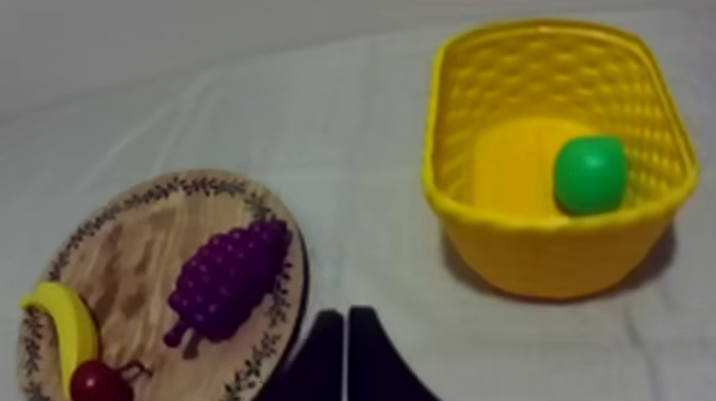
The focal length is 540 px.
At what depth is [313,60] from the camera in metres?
0.637

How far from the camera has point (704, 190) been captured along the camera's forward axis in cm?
39.4

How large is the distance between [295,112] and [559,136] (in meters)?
0.277

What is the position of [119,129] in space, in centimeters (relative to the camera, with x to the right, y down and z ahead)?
(-31.0, -9.2, 64.6)

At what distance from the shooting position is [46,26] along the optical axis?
0.660 meters

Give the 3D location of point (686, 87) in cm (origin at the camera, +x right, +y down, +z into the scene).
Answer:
(34.1, -11.8, 47.5)

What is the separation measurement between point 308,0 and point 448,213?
1.370 feet

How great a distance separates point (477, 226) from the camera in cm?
30.4

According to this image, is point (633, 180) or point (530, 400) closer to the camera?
point (530, 400)

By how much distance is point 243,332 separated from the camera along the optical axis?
398 millimetres

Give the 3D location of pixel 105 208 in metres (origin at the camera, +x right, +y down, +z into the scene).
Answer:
(-0.274, 0.008, 0.539)

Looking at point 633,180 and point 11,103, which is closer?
point 633,180

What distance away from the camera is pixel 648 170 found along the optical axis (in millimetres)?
368

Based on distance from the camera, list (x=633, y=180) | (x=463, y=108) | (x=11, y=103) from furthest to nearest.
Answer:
1. (x=11, y=103)
2. (x=463, y=108)
3. (x=633, y=180)

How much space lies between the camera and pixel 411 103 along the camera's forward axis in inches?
21.47

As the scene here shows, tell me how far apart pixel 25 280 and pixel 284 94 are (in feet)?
1.206

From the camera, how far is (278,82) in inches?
24.46

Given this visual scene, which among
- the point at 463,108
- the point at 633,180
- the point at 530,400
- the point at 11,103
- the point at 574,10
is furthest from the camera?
the point at 11,103

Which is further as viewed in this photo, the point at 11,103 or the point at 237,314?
the point at 11,103

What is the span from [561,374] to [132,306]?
0.363 metres

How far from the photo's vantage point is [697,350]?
31.1 centimetres

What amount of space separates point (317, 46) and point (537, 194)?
357 mm

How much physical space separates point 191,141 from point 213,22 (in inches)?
6.96
